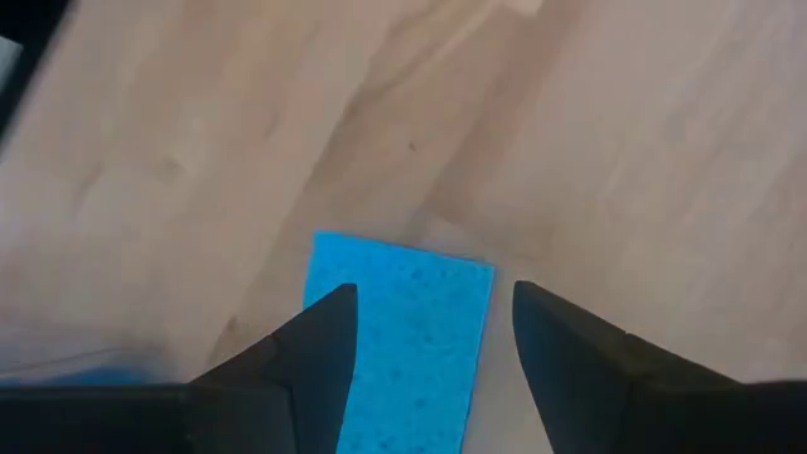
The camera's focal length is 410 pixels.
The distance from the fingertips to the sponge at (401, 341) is 3.5 centimetres.
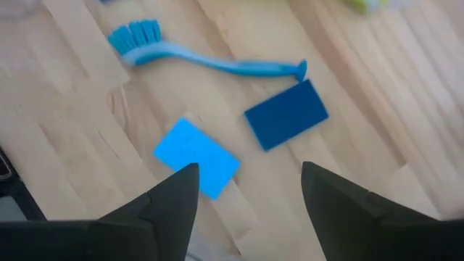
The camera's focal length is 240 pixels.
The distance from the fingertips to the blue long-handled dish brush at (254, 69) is 22.9 centimetres.
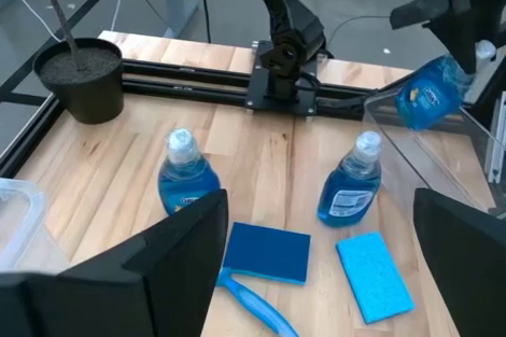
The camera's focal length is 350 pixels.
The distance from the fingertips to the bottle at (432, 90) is 39.7 centimetres.
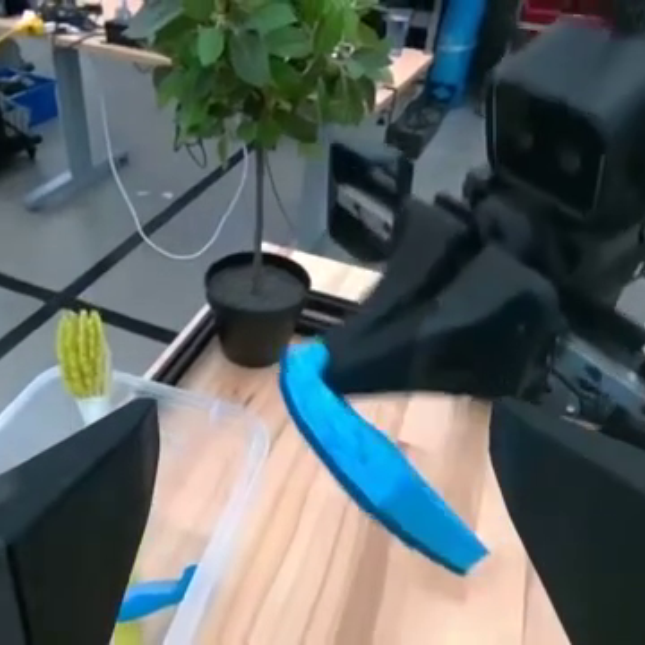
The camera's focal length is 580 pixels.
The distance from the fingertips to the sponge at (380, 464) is 5.1 centimetres.
